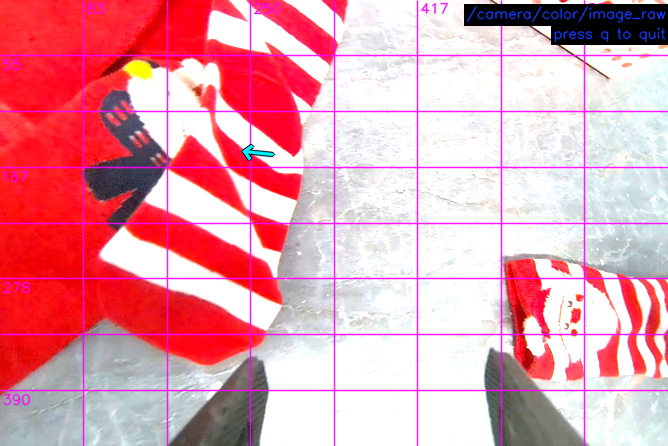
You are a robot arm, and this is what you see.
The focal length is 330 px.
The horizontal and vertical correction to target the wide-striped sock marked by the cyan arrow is 2.6 inches left and 1.1 inches up.
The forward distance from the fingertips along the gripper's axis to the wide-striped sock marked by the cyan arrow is 3.9 inches.
